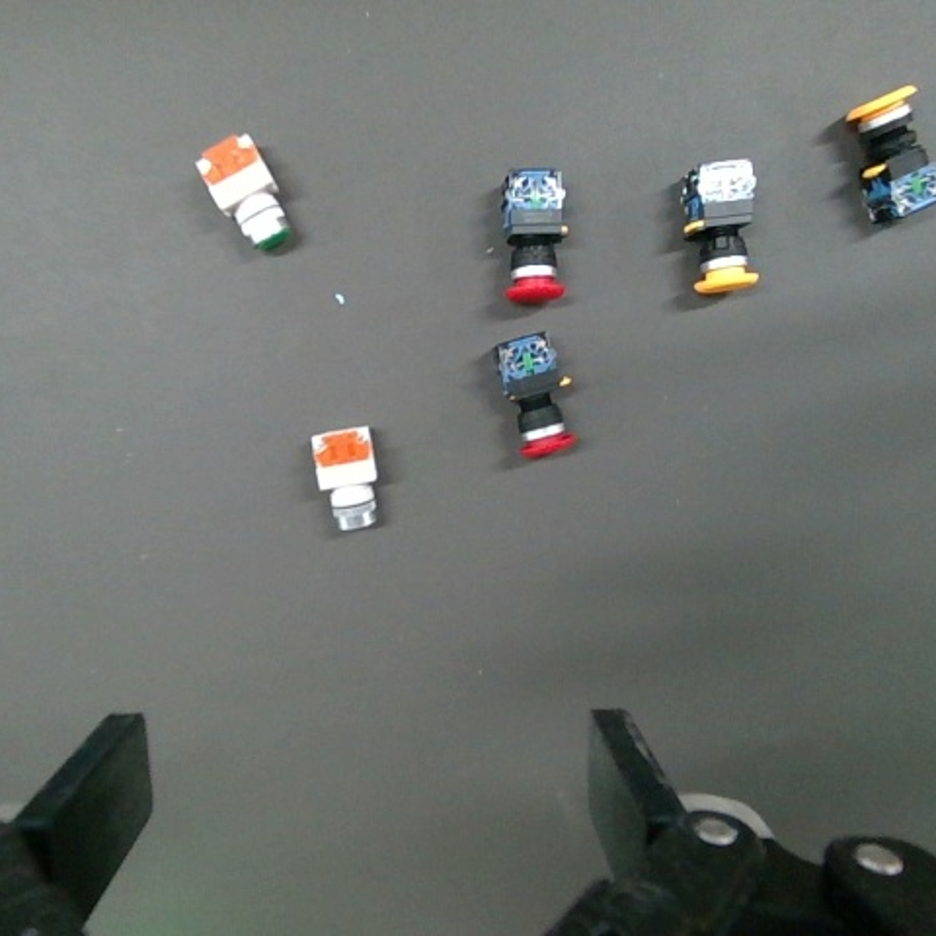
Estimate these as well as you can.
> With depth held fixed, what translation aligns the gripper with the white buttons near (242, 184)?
9.7cm left and 21.2cm up, roughly.
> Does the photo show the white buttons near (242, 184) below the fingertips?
No.
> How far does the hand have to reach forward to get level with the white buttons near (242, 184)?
31.0cm forward.
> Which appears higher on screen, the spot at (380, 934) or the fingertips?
In the 2D image, the fingertips appear higher than the spot at (380, 934).
